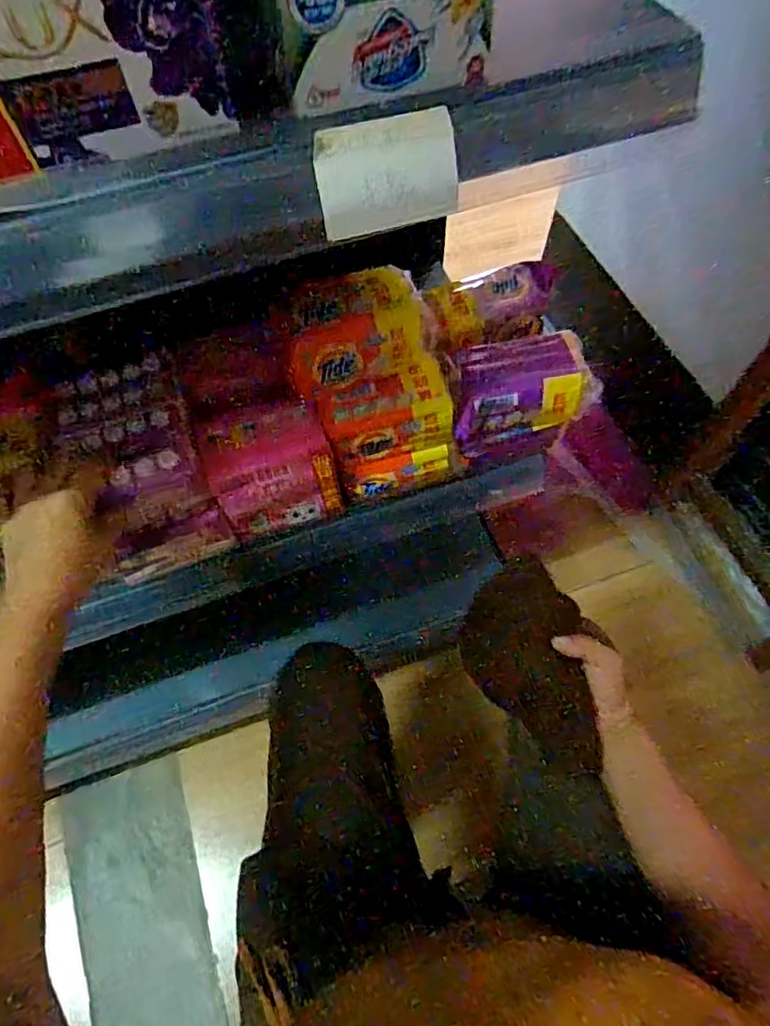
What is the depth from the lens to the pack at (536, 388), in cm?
54.4
